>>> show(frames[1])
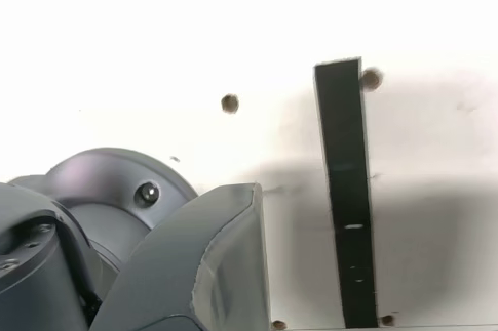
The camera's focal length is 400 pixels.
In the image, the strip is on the right.
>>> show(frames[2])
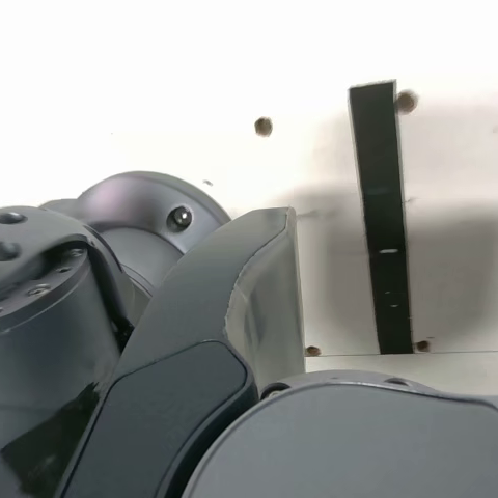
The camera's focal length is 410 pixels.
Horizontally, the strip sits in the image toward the right.
